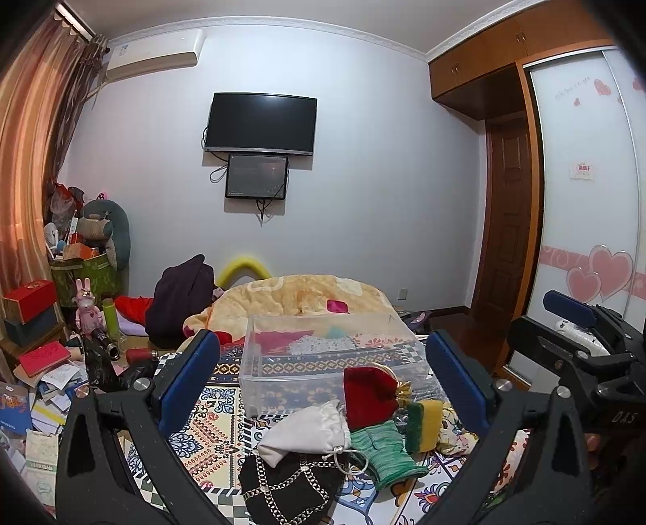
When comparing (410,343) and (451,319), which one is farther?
(451,319)

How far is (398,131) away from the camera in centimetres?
174.8

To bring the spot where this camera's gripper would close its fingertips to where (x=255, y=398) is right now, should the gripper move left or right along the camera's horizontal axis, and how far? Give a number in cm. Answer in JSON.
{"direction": "left", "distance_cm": 8.1}

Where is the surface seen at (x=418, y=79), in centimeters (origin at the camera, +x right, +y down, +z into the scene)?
(85.7, -164.9, 168.9)

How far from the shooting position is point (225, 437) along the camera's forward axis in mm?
226

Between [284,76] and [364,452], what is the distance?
2.016 metres

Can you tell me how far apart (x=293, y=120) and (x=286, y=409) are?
5.451 ft

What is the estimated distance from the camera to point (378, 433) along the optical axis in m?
0.219

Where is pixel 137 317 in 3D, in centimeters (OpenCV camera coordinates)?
(-81.9, 24.7, 84.6)

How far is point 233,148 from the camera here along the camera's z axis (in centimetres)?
141.9

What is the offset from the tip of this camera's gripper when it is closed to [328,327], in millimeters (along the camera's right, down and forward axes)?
(9, 81, 291)

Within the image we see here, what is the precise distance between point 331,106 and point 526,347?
6.241ft

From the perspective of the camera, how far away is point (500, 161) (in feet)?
5.871

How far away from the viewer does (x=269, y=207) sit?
1634 millimetres

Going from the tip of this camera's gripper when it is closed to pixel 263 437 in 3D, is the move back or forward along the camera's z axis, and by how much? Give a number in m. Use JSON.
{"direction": "forward", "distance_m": 0.065}

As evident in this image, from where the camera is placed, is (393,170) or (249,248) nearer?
(249,248)

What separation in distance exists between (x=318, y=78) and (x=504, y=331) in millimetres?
2641

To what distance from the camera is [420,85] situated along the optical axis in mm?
1707

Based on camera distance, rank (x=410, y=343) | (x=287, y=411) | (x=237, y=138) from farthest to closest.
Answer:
(x=237, y=138), (x=410, y=343), (x=287, y=411)

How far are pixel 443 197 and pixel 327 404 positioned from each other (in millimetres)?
2154

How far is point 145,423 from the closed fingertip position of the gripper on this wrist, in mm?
100

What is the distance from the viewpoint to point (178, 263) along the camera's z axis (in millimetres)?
1536

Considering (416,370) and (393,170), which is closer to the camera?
(416,370)

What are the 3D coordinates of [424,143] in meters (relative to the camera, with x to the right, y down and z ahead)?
(0.860, -1.005, 1.826)

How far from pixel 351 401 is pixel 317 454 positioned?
0.076m

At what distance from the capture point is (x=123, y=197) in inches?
51.56

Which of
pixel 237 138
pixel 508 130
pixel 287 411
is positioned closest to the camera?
pixel 287 411
